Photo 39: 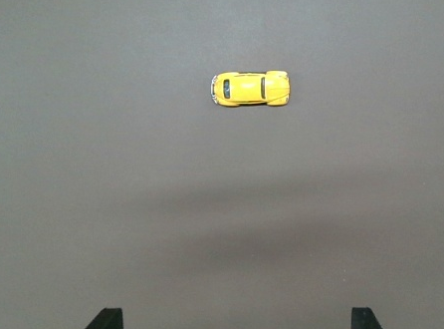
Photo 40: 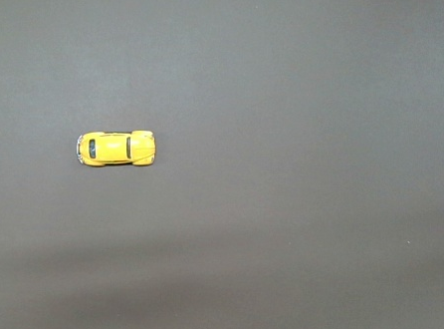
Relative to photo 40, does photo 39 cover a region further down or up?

Down

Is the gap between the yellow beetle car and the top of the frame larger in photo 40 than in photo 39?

Yes

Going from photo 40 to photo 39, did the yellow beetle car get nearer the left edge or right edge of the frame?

Right edge

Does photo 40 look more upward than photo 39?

Yes

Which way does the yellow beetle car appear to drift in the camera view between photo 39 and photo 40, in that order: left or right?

Left

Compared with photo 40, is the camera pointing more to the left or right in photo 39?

Left

